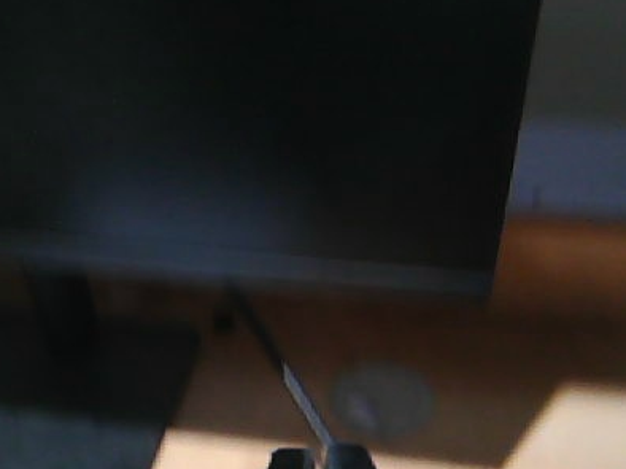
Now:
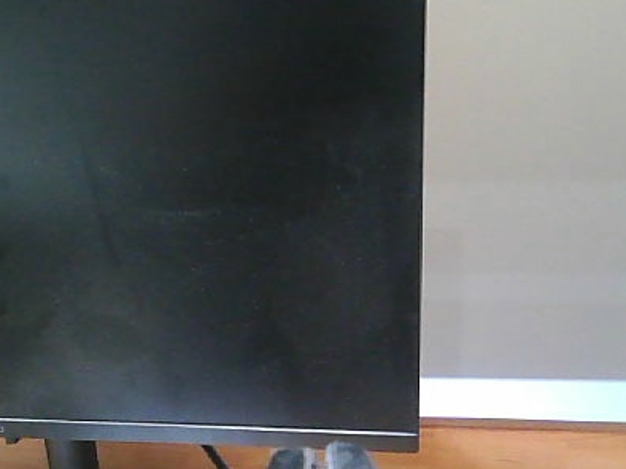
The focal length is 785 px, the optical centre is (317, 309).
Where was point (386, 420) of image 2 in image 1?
[454, 254]
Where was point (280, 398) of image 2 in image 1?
[311, 225]
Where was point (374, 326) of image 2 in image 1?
[450, 133]
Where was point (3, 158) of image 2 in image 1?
out of view
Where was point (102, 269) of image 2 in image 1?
[53, 34]
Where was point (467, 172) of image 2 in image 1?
out of view
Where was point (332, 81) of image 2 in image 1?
out of view
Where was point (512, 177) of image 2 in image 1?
out of view
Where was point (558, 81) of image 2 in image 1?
out of view
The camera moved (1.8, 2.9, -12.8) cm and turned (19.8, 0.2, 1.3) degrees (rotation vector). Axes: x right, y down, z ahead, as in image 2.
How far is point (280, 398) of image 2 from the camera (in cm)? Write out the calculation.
Match in image 1: (311, 225)
Lens distortion: small
With the camera's turn undone = (311, 225) rotated by (-19.8, -0.2, -1.3) degrees = (309, 500)
Parallax in y = 500 - 398 = 102 px
Pixels from centre = 500 - 309 = 191 px
Depth = (focal length · move down - pixels from centre · move ahead) / parallax = (785 · 2.9 - 191 · (-12.8)) / 102 = (2276.5 - (-2444.8)) / 102 = 4721.3 / 102 = 46.3 cm
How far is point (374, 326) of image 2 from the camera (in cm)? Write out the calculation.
Match in image 1: (450, 133)
Lens distortion: small
With the camera's turn undone = (450, 133) rotated by (-19.8, -0.2, -1.3) degrees = (444, 405)
Parallax in y = 405 - 326 = 79 px
Pixels from centre = 405 - 309 = 96 px
Depth = (focal length · move down - pixels from centre · move ahead) / parallax = (785 · 2.9 - 96 · (-12.8)) / 79 = (2276.5 - (-1228.8)) / 79 = 3505.3 / 79 = 44.4 cm
